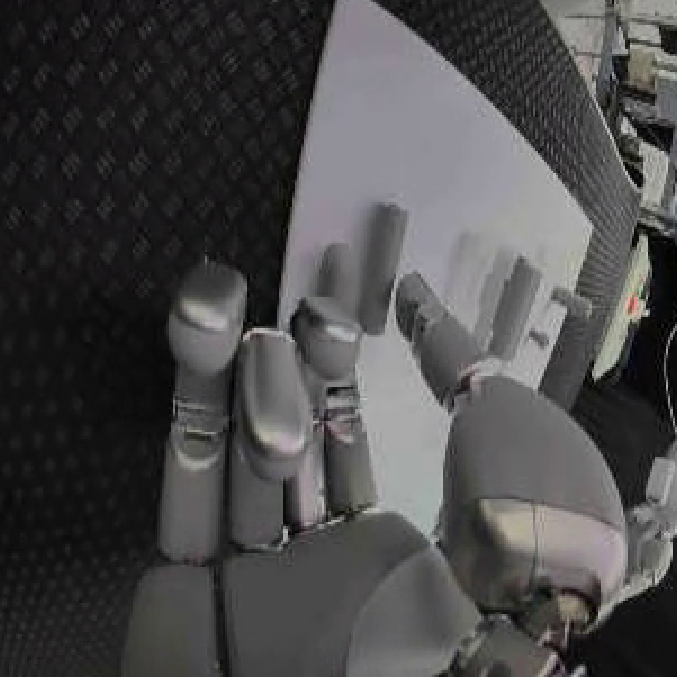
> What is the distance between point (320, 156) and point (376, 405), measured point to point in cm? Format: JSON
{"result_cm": 12.0}
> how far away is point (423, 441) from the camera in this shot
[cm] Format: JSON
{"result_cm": 22.5}
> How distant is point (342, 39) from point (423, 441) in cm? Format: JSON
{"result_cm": 21.7}
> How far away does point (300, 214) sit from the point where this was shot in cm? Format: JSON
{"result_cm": 11.8}
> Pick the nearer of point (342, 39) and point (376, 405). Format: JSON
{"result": "point (342, 39)"}
